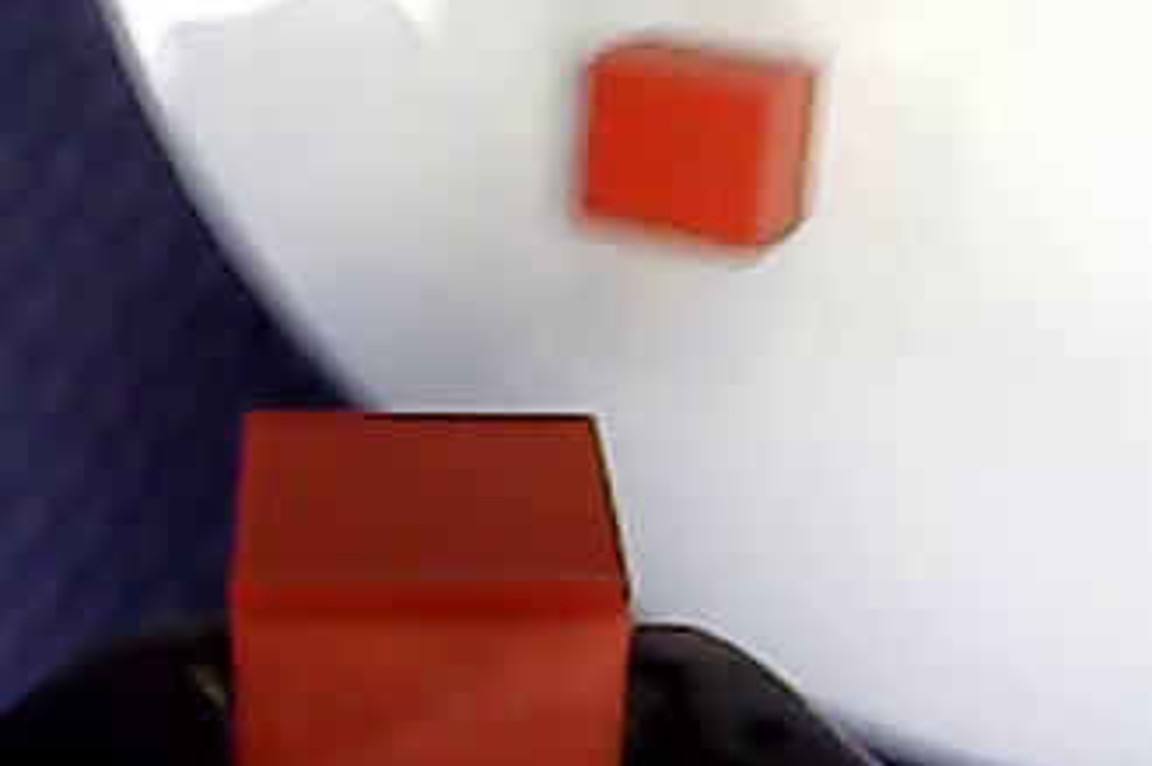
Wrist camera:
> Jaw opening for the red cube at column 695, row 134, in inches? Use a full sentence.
The physical width of the red cube at column 695, row 134 comes out to 1.1 inches.
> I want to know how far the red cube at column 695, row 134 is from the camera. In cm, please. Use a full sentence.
From the viewpoint of this photo, the red cube at column 695, row 134 is 21.7 centimeters away.
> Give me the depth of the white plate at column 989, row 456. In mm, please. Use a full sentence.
From where the picture was taken, the white plate at column 989, row 456 is about 224 millimeters away.
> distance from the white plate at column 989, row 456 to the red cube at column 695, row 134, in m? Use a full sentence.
The Euclidean distance from the white plate at column 989, row 456 to the red cube at column 695, row 134 measures 0.055 meters.
